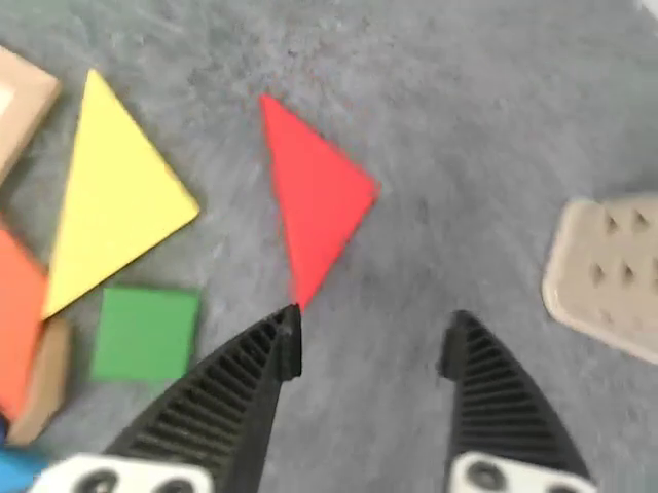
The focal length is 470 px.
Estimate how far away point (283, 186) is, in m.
0.211
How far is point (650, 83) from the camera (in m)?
0.295
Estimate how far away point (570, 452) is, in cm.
8.0
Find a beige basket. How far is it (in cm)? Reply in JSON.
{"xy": [606, 276], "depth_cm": 23.1}
